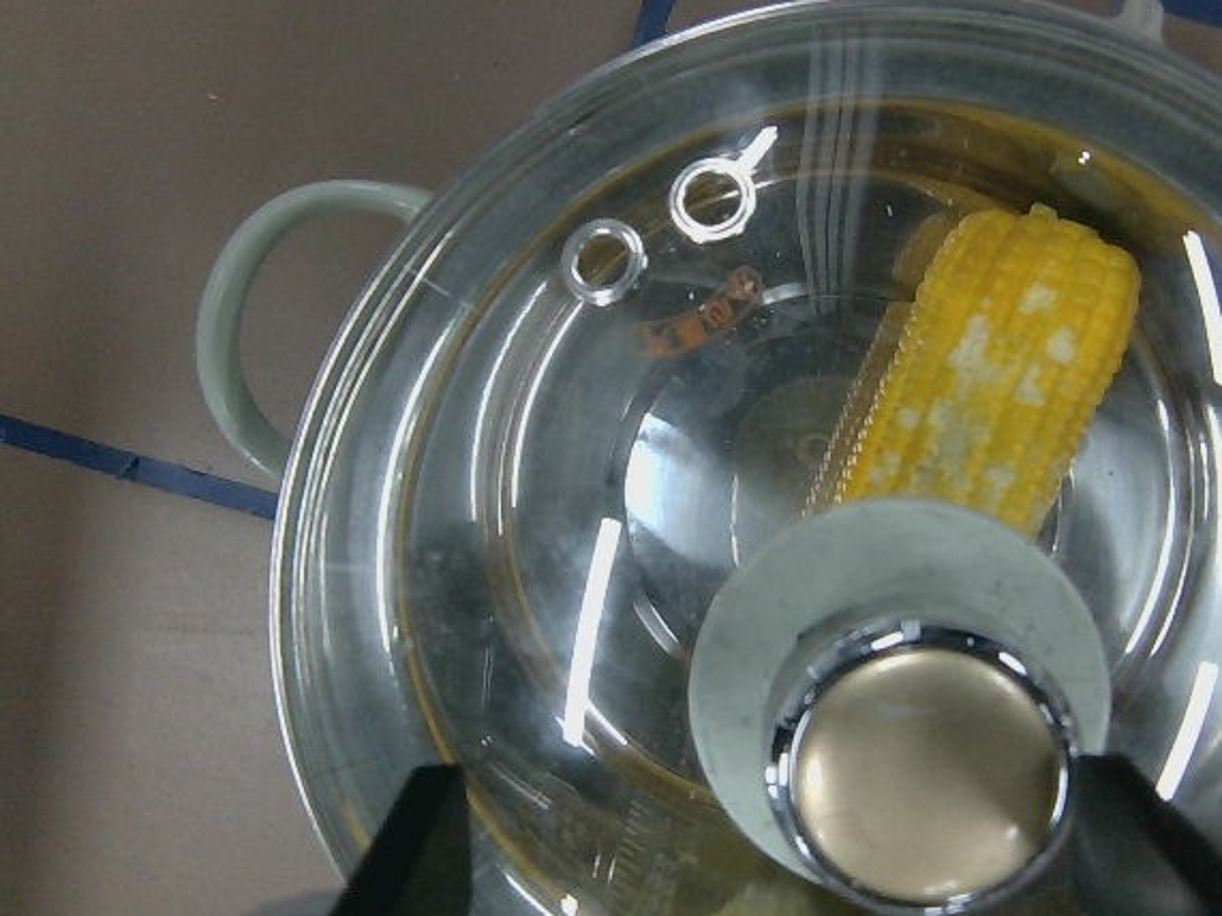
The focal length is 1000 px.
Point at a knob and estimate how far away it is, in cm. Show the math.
Location: (919, 775)
Opposite edges: (817, 880), (978, 514)
Size in the image = √((978 - 817)² + (880 - 514)²) = 400 px
True size ≈ 6.1 cm
Depth = focal length · true size / size in the image = 1000 · 6.1 / 400 = 15.2 cm
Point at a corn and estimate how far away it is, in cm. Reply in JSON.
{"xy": [998, 367], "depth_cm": 22.8}
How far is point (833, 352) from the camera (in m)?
0.296
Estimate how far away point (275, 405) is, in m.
0.343
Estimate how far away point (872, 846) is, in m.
0.142
